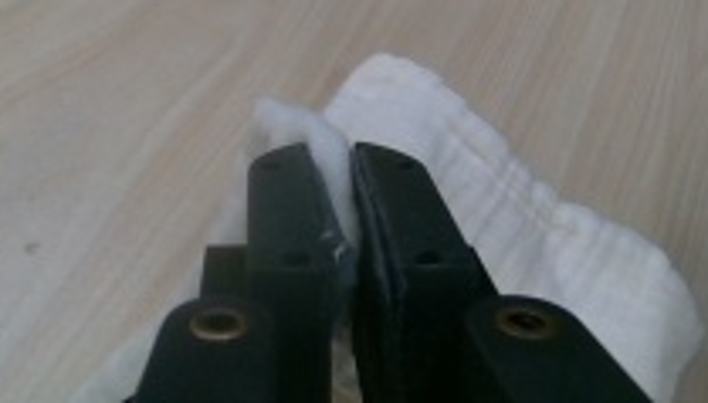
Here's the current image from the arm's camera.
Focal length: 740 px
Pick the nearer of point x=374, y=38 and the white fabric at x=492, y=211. The white fabric at x=492, y=211.
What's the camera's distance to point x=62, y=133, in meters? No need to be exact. 0.20 m.
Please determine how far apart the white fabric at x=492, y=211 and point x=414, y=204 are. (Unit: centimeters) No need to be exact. 14 cm.
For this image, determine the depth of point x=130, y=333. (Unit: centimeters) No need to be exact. 18 cm.
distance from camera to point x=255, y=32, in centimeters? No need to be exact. 25 cm.
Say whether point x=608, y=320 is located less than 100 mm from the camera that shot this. Nope.
